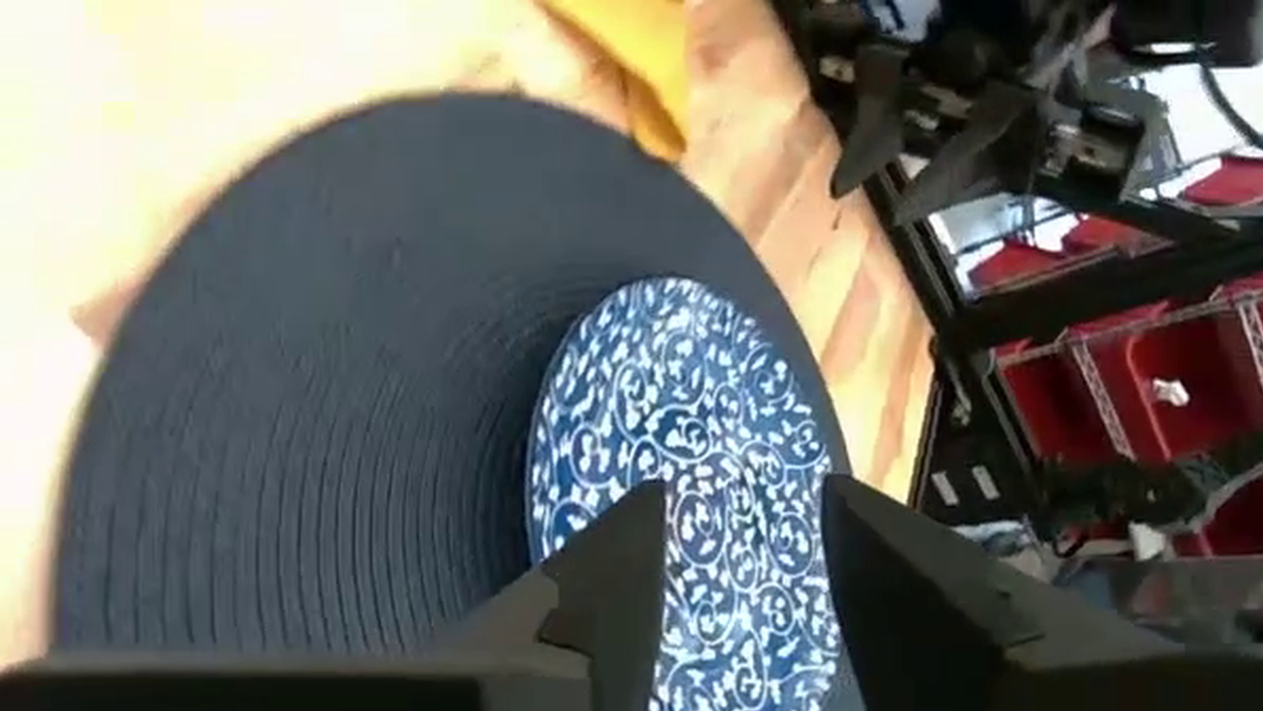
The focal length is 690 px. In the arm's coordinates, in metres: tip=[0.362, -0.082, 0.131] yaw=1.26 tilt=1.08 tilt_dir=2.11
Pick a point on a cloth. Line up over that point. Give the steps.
Cloth: at (650, 66)
Going straight down, the gripper lands at: (342, 570)
Error right in the picture ≈ 0.108 m
Error up in the picture ≈ 0.264 m
Picture right, in the arm's axes = (cos(yaw), sin(yaw)) = (cos(1.26), sin(1.26)) = (0.306, 0.952)
Picture up, in the arm's axes = (-sin(yaw), cos(yaw)) = (-0.952, 0.306)
Move = error right × picture right + error up × picture up = 0.108 × (0.306, 0.952) + 0.264 × (-0.952, 0.306) = (-0.218, 0.184) m
Target = tip + move = (0.362, -0.082) + (-0.218, 0.184) = (0.144, 0.102) m
Distance to move = √((-0.218)² + 0.184²) = 0.285 m
Lined up already (within 0.02 m)? 0.285 ≥ 0.02, so no
